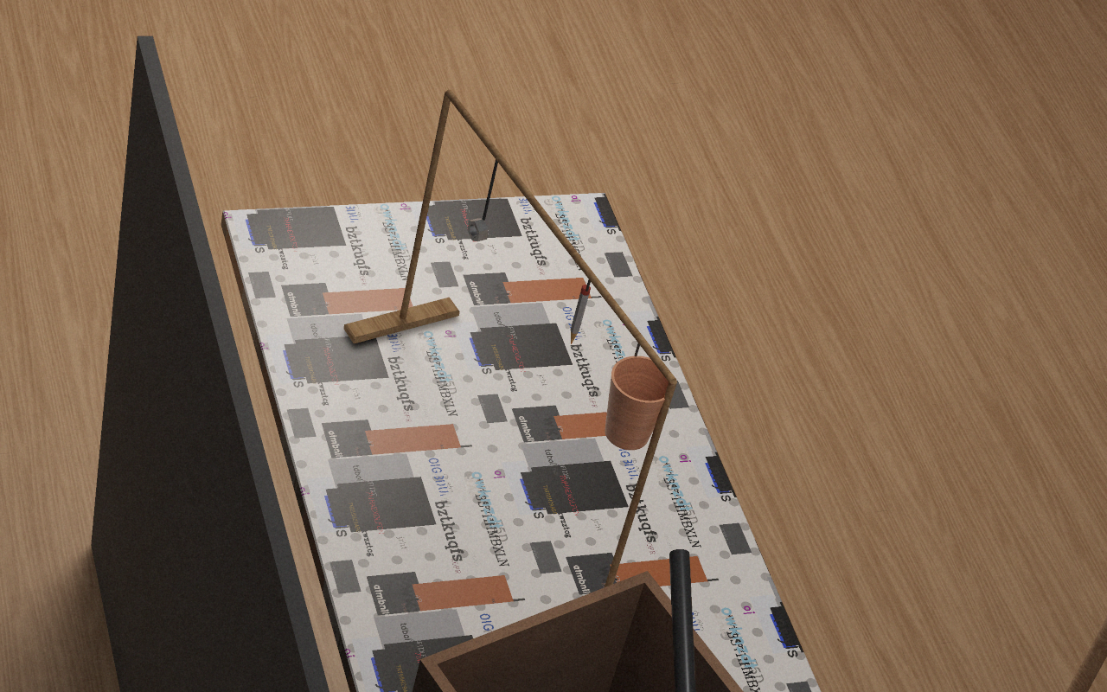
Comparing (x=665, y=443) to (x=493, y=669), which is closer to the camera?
(x=493, y=669)

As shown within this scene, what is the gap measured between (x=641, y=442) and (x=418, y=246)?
0.53 metres

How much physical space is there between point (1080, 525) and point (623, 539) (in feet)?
5.24

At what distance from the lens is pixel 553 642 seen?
2729 millimetres

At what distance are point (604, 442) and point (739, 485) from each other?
1.01 m

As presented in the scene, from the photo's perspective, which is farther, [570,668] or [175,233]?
[175,233]

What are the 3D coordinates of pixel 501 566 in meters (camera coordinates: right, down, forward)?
(-0.064, 0.270, 3.026)

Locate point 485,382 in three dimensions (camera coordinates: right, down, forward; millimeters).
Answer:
(-89, 48, 3248)

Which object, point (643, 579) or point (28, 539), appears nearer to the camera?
point (643, 579)

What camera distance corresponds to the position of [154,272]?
314.5cm

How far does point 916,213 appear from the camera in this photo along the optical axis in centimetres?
481.0

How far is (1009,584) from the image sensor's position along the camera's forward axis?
4.14m

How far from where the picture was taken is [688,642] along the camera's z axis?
2596 millimetres

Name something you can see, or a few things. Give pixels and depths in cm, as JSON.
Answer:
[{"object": "nut", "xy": [477, 229], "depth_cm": 302.0}, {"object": "cup", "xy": [634, 401], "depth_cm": 274.5}]

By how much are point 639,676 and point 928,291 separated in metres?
1.99

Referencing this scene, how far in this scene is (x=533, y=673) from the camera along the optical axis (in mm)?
2753

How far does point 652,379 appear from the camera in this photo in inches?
110.46

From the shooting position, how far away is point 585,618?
107.68 inches
